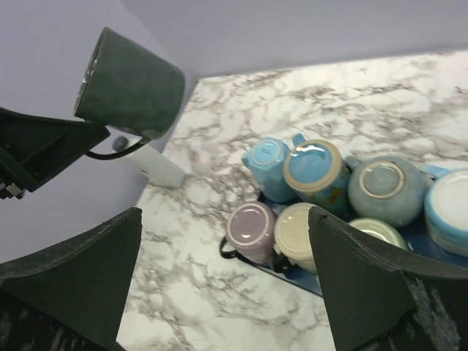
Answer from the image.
Which side of the small white bottle at 163,172 is the dark blue tray at 414,234 on in the image, left or right? Right.
Compared to the small white bottle at 163,172, is the green mug at 130,93 down or up on screen? Up.
Imagine someone sliding the lilac mug at 251,222 over to the green mug at 130,93. Right or left, in the image? Left.
Is the lilac mug at 251,222 narrow enough to grasp if the fingers open to 14 cm? Yes.
Along the camera's depth axis, is the small white bottle at 163,172 closer or farther than the green mug at 130,93? Farther.
I need the image direction: is the dark blue tray at 414,234 up or down from the small white bottle at 163,172 in this shot? Down.
